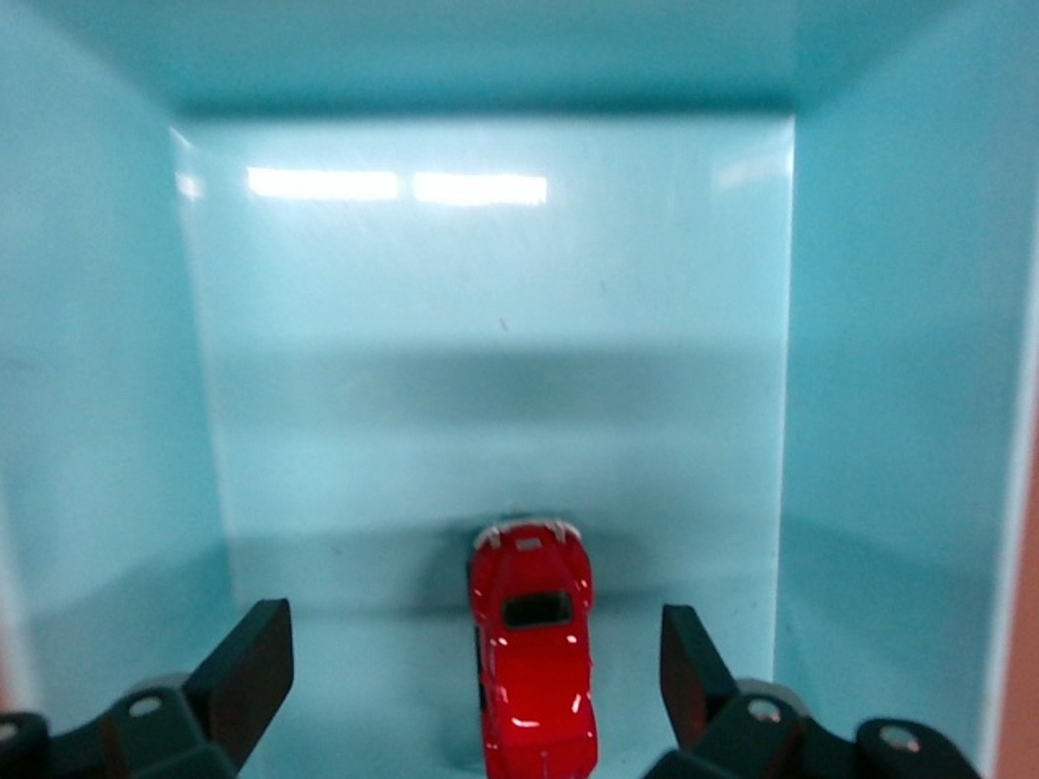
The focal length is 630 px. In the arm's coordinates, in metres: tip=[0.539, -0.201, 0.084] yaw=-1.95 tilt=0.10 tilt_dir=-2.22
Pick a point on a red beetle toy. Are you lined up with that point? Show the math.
Red beetle toy: at (533, 666)
Spot straight below the gripper: (474, 516)
Offset right in the image ≈ 0.019 m
Offset up in the image ≈ -0.041 m
Image right, in the arm's axes = (cos(yaw), sin(yaw)) = (cos(-1.95), sin(-1.95)) = (-0.370, -0.929)
Image up, in the arm's axes = (-sin(yaw), cos(yaw)) = (0.929, -0.370)
Move = offset right · image right + offset up · image up = 0.019 · (-0.370, -0.929) + (-0.041) · (0.929, -0.370) = (-0.045, -0.002) m
New position = tip + move = (0.539, -0.201) + (-0.045, -0.002) = (0.494, -0.203) m
Length of the move = √((-0.045)² + (-0.002)²) = 0.045 m
Lined up (within 0.02 m)? 0.045 ≥ 0.02, so no
